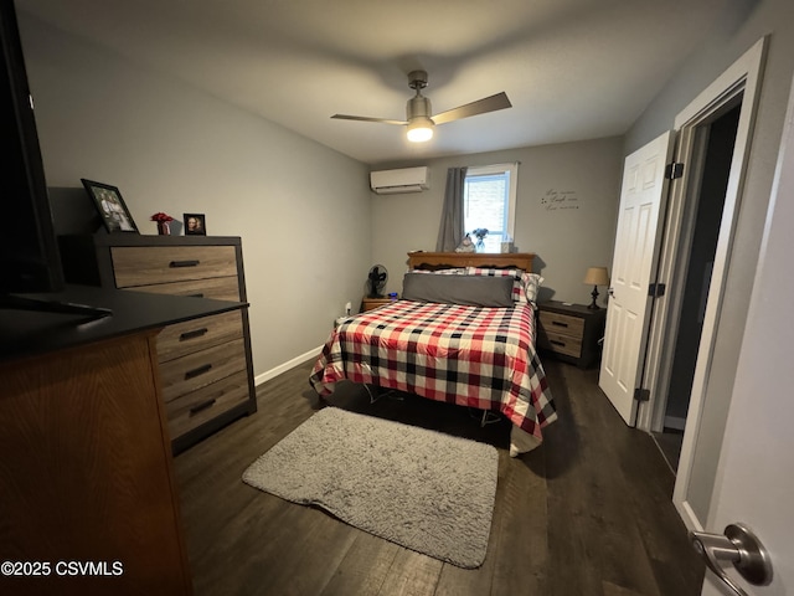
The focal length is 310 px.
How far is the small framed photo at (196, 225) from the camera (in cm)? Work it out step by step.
Opposite edges: (183, 224), (206, 224)
Real size: about 15.7 cm
Size in the image = 206 - 183 = 23 px
Distance = focal length * real size / size in the image = 310 * 15.7 / 23 = 211.6 cm
